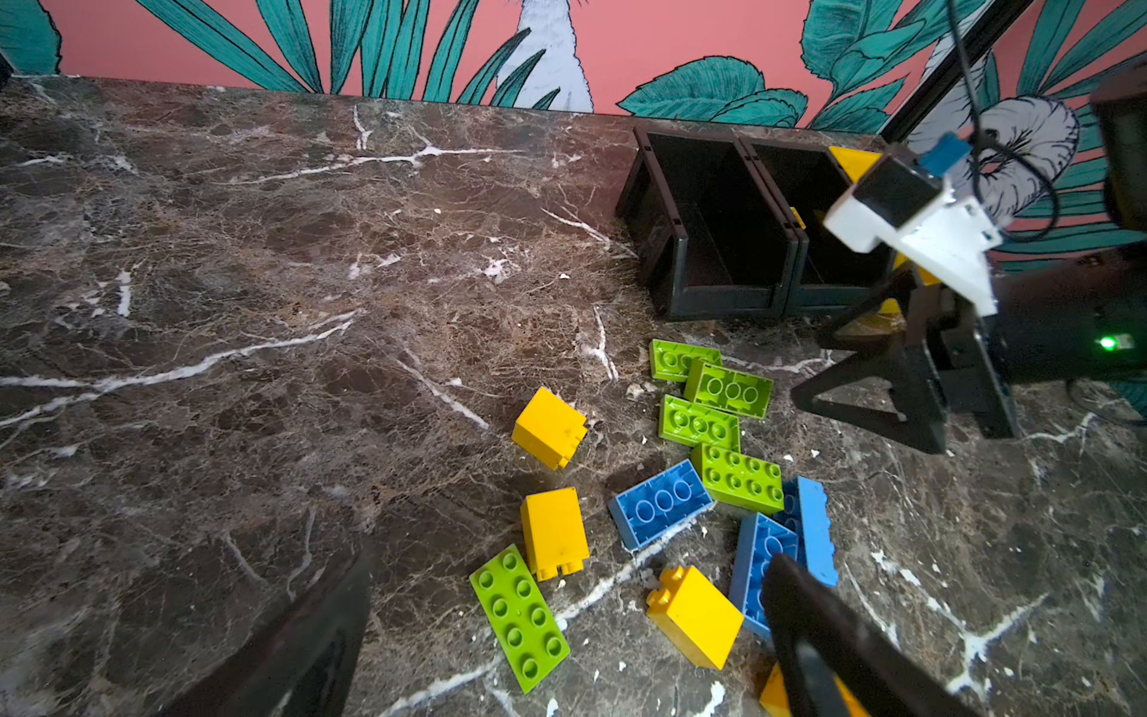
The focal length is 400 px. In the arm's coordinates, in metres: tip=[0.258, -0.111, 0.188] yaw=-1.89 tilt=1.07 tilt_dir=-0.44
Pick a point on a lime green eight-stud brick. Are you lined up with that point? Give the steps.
Lime green eight-stud brick: pixel (518, 614)
Where the gripper would land if it went straight down: (493, 614)
Gap right in the image ≈ 0.014 m
Gap up in the image ≈ 0.000 m
Image right, in the arm's axes = (cos(yaw), sin(yaw)) = (cos(-1.89), sin(-1.89)) = (-0.314, -0.949)
Image up, in the arm's axes = (-sin(yaw), cos(yaw)) = (0.949, -0.314)
Move = gap right × image right + gap up × image up = 0.014 × (-0.314, -0.949) + 0.000 × (0.949, -0.314) = (-0.004, -0.013) m
New position = tip + move = (0.258, -0.111) + (-0.004, -0.013) = (0.254, -0.124) m
Distance to move = √((-0.004)² + (-0.013)²) = 0.014 m
Lined up (within 0.02 m)? 0.014 < 0.02, so yes
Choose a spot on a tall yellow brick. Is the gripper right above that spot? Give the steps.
Tall yellow brick: pixel (554, 527)
Where the gripper would land if it went straight down: (493, 614)
Gap right in the image ≈ 0.030 m
Gap up in the image ≈ 0.040 m
Image right, in the arm's axes = (cos(yaw), sin(yaw)) = (cos(-1.89), sin(-1.89)) = (-0.314, -0.949)
Image up, in the arm's axes = (-sin(yaw), cos(yaw)) = (0.949, -0.314)
Move = gap right × image right + gap up × image up = 0.030 × (-0.314, -0.949) + 0.040 × (0.949, -0.314) = (0.029, -0.041) m
New position = tip + move = (0.258, -0.111) + (0.029, -0.041) = (0.287, -0.152) m
Distance to move = √(0.029² + (-0.041)²) = 0.050 m
Lined up (within 0.02 m)? 0.050 ≥ 0.02, so no
